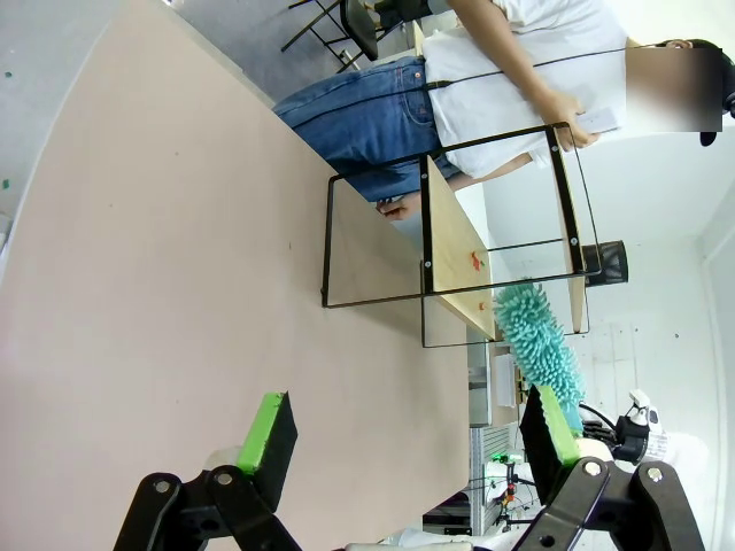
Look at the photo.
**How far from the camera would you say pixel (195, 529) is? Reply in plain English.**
Along the camera's viewing axis, pixel (195, 529) is 88 mm out.

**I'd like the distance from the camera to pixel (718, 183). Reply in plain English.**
From where the picture was taken, pixel (718, 183) is about 2261 mm away.

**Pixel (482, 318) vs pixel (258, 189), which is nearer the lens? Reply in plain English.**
Out of pixel (482, 318) and pixel (258, 189), closest to the camera is pixel (258, 189).

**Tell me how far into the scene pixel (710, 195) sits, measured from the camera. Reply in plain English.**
The camera sees pixel (710, 195) at a depth of 2421 mm.

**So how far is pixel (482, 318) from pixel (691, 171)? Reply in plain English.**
Taking depth into account, pixel (482, 318) and pixel (691, 171) are 2716 mm apart.

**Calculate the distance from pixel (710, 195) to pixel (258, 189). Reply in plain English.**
distance from pixel (710, 195) to pixel (258, 189) is roughly 3481 mm

